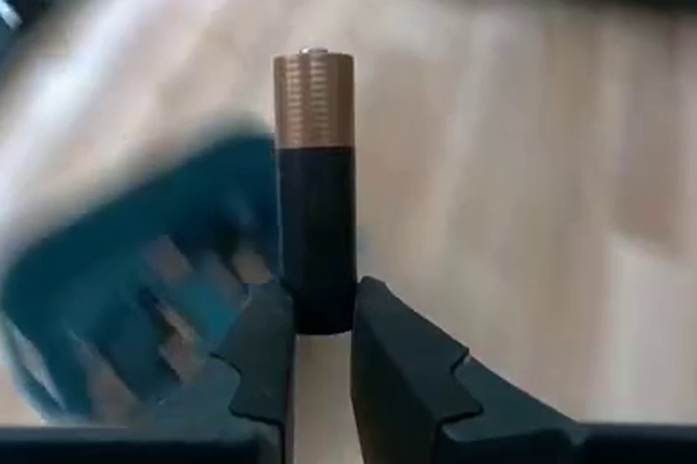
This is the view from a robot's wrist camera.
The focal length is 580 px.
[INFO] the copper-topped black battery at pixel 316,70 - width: 0.5 in
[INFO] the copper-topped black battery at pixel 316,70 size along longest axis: 1.9 in
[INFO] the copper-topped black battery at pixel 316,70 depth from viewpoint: 3.9 in
